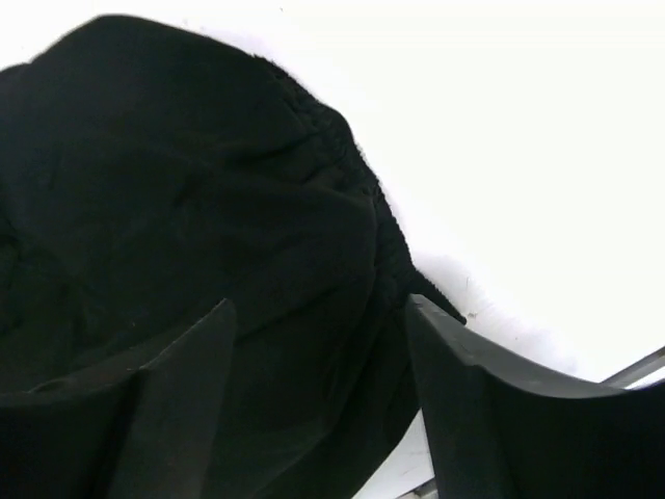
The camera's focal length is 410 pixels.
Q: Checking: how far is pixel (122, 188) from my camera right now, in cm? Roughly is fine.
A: Roughly 26 cm.
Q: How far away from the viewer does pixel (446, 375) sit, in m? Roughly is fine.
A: The depth is 0.10 m.
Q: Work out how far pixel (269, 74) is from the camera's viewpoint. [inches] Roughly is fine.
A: I'd estimate 10 in.
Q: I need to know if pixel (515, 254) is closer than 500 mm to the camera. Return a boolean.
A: true
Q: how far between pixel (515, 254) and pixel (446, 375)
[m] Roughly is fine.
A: They're about 0.18 m apart.
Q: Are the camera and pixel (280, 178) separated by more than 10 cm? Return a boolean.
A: true
